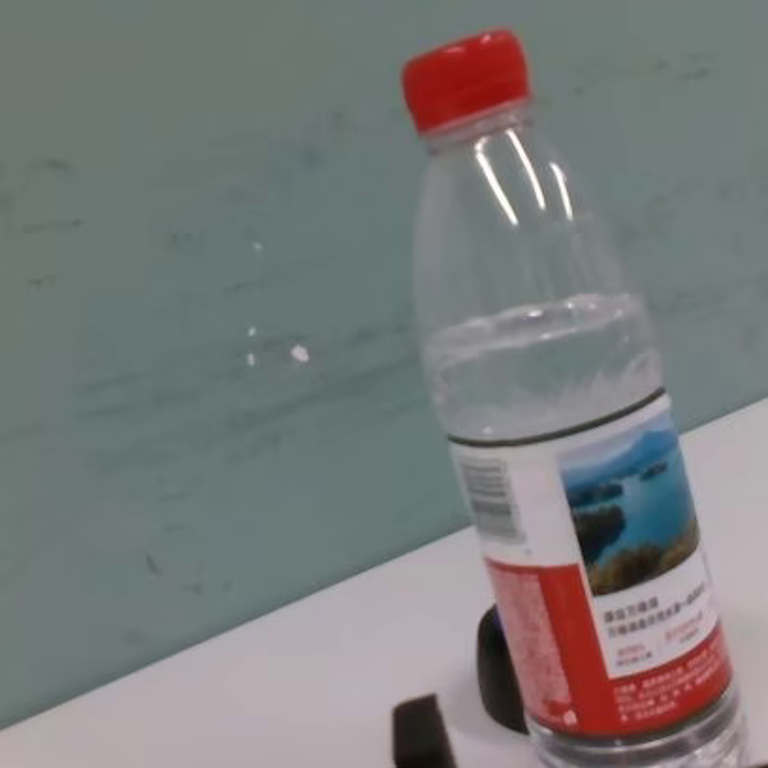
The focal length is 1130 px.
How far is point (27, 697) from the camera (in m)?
0.542
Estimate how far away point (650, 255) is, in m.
0.674
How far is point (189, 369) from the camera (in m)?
0.557
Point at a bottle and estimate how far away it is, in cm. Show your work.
Position in the image: (541, 354)
Endpoints: (453, 450), (662, 388)
Apparent span = sqrt((662 - 453)^2 + (450 - 388)^2) = 218 px
Physical span ≈ 5.8 cm
Distance = focal length * physical span / apparent span = 1130 * 5.8 / 218 = 30.1 cm
